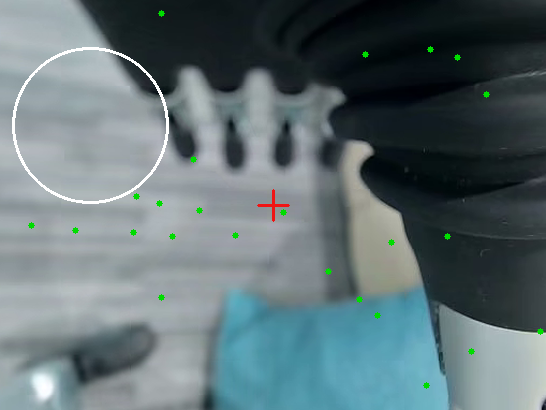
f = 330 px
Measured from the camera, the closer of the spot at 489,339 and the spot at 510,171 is the spot at 510,171.
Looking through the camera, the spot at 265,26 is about 0.074 metres away.
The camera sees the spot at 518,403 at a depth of 0.086 metres.
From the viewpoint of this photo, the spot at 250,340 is 0.561 metres away.
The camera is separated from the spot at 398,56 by 0.063 metres.
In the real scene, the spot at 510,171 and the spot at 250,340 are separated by 0.560 metres, point to point.
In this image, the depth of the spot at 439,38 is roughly 0.056 metres.
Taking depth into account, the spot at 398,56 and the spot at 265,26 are 0.029 metres apart.
